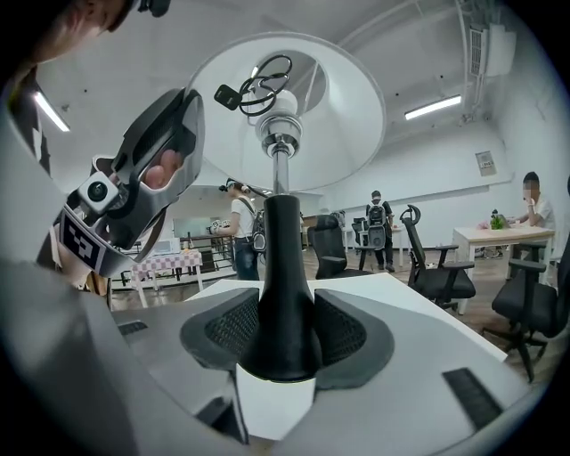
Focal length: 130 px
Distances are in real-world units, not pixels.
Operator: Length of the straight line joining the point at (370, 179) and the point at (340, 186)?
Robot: 1.1m.
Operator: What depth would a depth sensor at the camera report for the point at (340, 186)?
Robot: 4.5m.
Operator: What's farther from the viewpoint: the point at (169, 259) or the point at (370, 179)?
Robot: The point at (370, 179).
